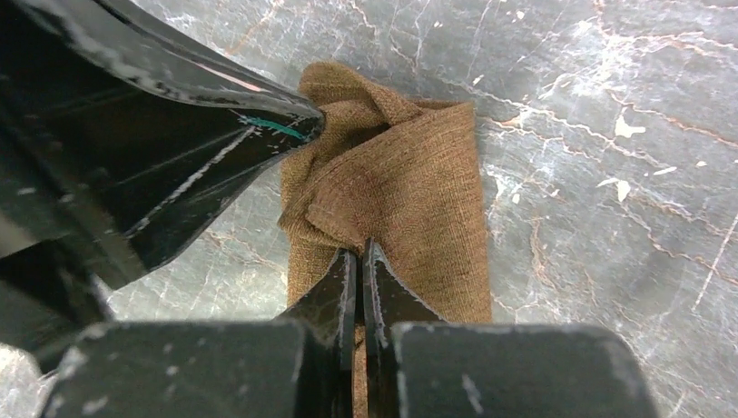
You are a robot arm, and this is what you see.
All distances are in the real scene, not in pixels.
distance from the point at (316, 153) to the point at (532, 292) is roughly 10.8 cm
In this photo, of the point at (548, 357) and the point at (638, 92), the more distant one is the point at (638, 92).
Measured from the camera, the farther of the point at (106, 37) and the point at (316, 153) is the point at (316, 153).
